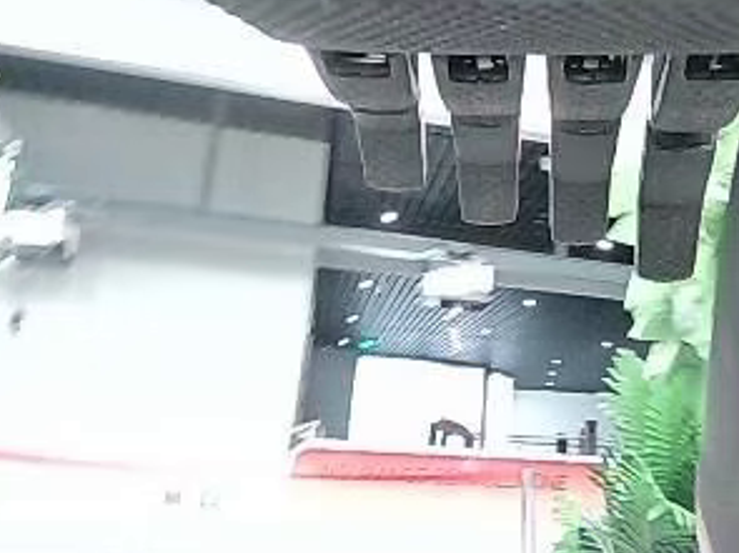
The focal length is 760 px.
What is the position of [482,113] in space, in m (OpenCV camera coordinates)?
(0.023, -0.033, 0.152)

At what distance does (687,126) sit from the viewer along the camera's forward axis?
12.9cm

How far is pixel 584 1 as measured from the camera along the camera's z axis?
0.063 metres

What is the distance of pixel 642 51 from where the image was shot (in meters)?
0.076

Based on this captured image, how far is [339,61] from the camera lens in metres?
0.125

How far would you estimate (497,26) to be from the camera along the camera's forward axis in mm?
76

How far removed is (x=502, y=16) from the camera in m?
0.071

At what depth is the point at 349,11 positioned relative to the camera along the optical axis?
0.280 ft

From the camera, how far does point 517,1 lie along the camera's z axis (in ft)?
0.215

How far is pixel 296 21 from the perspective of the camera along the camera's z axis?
8.5cm
